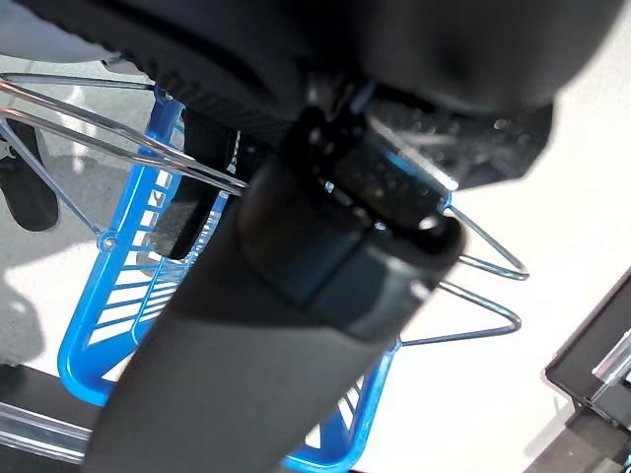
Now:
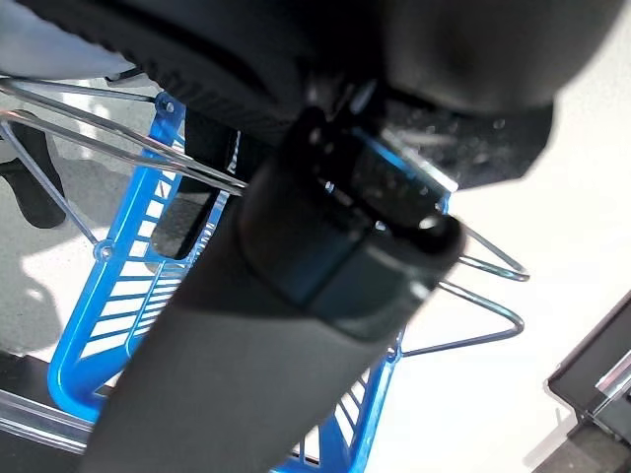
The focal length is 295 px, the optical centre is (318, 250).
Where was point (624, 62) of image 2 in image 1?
[608, 53]
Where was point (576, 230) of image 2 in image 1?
[567, 219]
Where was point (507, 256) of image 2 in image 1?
[501, 247]
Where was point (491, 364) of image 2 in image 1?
[489, 355]
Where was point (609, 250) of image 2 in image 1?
[600, 239]
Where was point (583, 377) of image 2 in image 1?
[580, 364]
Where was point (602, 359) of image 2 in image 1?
[597, 346]
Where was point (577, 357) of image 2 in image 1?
[572, 345]
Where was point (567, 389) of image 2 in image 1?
[564, 377]
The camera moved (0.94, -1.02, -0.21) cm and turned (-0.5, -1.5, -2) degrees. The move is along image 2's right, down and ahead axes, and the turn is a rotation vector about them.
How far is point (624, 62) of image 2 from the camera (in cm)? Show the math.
Match in image 1: (608, 53)
Lens distortion: too large to triangulate
Depth ≈ 50.9 cm
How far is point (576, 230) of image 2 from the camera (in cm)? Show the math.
Match in image 1: (567, 219)
Lens distortion: small
Corrected for the turn = (567, 219) rotated by (0.5, 1.5, 2) degrees = (582, 225)
Parallax in x = 582 - 576 = 6 px, too small to triangulate
Depth ≈ 61.8 cm
